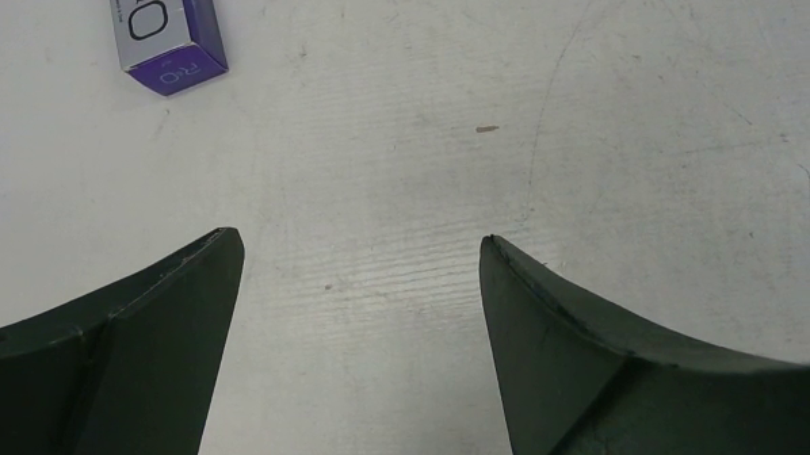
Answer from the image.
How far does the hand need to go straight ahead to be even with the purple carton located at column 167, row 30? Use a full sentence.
The forward distance from the fingertips along the gripper's pointing direction to the purple carton located at column 167, row 30 is 18.2 centimeters.

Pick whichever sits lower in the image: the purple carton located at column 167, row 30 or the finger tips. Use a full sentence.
The finger tips are lower in the image.

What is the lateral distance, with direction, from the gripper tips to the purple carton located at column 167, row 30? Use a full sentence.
The left/right gap between the gripper fingers and the purple carton located at column 167, row 30 measures 12.0 centimeters to the left.

